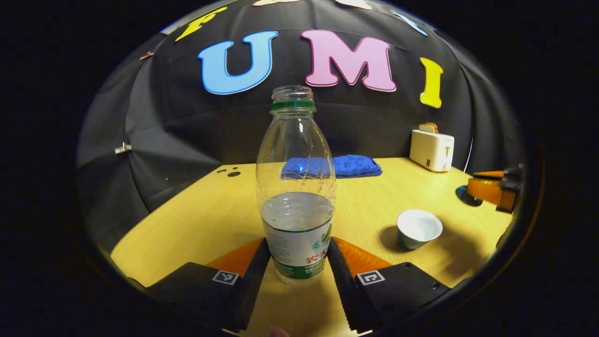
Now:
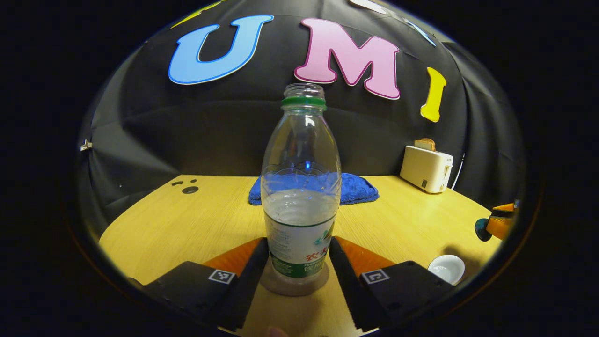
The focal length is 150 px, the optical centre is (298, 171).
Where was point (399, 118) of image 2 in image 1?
[401, 107]
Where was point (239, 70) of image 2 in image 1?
[263, 82]
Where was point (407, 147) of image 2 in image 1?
[413, 131]
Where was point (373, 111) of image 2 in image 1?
[374, 103]
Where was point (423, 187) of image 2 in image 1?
[427, 166]
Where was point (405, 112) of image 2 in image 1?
[406, 100]
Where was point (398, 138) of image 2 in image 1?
[404, 124]
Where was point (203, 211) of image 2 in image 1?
[247, 186]
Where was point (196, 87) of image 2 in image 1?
[231, 96]
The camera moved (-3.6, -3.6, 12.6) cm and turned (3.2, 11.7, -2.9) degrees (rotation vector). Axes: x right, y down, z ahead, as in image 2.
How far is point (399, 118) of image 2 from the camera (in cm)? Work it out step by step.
Same point in image 1: (401, 107)
Lens distortion: too large to triangulate
Estimated depth: about 41.3 cm
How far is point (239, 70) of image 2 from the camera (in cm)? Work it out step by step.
Same point in image 1: (263, 82)
Lens distortion: too large to triangulate
Estimated depth: about 27.4 cm
